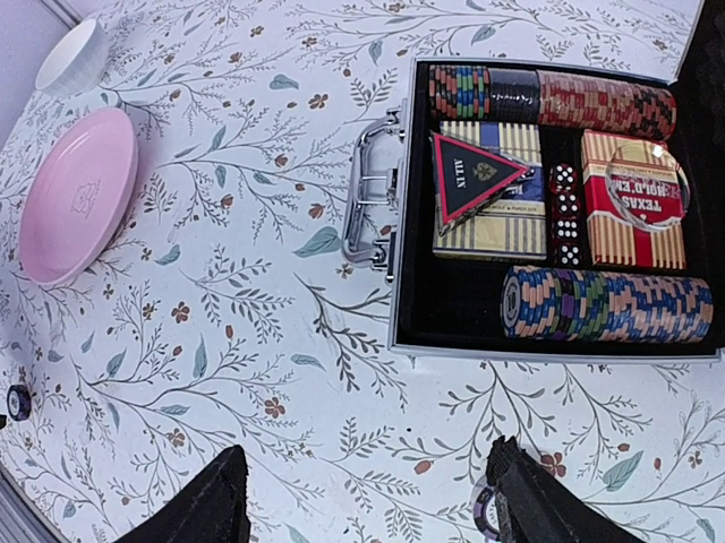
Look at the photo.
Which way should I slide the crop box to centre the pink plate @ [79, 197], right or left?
Left.
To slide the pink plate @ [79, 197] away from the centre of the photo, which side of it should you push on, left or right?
Right.
